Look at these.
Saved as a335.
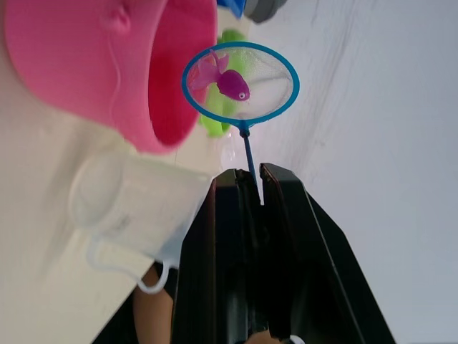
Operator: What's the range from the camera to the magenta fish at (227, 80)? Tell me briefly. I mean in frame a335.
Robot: 6.8 inches or so.
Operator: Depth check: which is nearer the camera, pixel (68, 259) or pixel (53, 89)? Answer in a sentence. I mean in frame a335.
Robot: Pixel (53, 89) is closer.
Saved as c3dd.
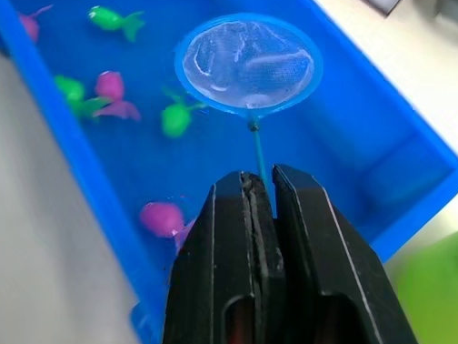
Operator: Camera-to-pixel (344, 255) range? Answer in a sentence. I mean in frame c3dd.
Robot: The camera is 2.4 inches from pixel (344, 255).
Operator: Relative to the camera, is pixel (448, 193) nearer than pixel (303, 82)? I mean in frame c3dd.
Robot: no
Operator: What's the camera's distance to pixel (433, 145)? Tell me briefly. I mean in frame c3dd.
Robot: Depth: 8.6 inches.
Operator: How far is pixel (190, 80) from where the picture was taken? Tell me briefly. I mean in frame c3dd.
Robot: Depth: 7.0 inches.
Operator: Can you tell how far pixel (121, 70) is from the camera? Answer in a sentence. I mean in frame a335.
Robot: I'd say 5.3 inches.
